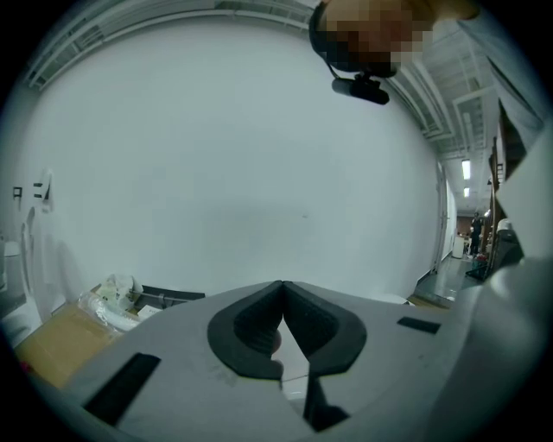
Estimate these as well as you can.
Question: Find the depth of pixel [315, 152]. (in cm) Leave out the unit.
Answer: 48

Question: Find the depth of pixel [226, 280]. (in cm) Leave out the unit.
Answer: 43

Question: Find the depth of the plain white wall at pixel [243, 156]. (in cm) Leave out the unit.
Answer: 41

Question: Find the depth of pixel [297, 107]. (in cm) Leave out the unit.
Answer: 45

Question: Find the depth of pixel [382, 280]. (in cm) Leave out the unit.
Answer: 69

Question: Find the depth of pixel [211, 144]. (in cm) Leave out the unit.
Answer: 38

